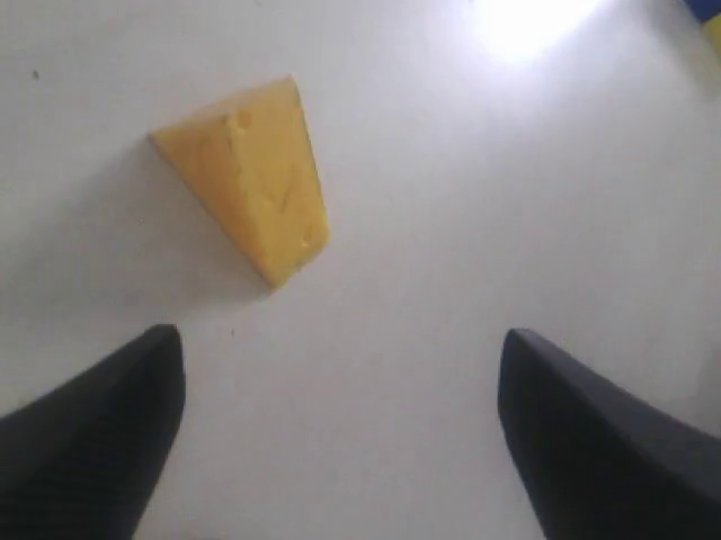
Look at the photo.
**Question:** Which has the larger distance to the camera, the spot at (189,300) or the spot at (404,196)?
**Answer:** spot at (404,196)

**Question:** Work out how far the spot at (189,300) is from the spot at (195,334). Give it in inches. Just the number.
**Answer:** 0.5

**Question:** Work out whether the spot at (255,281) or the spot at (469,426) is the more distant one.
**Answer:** spot at (469,426)

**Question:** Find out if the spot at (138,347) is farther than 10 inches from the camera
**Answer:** No

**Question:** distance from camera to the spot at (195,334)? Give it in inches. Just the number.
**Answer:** 7.5

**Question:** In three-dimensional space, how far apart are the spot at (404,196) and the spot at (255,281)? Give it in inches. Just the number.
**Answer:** 3.5

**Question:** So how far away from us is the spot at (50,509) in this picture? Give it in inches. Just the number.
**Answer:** 2.6

